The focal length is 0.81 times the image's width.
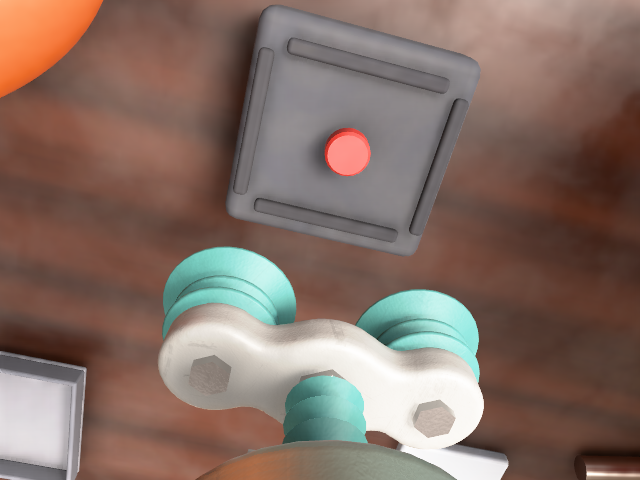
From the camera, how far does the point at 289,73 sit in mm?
203

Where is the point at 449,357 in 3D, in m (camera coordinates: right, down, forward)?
(0.028, 0.025, 0.113)

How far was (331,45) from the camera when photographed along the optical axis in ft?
0.651

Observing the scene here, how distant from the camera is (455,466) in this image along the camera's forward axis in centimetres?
32.5

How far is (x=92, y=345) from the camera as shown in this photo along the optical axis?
0.299m

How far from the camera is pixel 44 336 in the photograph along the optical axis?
29.6 centimetres

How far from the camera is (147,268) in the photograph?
0.910ft

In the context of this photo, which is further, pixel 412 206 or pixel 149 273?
pixel 149 273

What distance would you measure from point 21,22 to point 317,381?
0.374 feet

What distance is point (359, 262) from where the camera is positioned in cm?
27.5

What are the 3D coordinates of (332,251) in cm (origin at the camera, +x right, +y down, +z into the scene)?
(0.7, 0.6, 27.3)

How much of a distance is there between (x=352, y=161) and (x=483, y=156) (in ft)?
0.266

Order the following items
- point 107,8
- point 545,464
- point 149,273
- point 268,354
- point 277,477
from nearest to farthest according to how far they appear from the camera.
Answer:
point 277,477
point 268,354
point 107,8
point 149,273
point 545,464

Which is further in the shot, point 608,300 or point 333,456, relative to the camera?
point 608,300

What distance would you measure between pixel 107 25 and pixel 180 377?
0.181 meters

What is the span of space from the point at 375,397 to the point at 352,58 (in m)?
0.133

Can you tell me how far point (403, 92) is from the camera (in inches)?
8.10

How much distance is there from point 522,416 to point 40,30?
1.034ft

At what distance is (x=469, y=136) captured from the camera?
0.809 ft

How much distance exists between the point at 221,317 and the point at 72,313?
0.722 feet

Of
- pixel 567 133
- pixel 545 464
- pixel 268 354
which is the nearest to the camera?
pixel 268 354

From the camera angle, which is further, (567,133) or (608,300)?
(608,300)

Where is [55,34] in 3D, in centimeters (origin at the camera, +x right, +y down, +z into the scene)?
(-7.3, -5.7, 14.3)
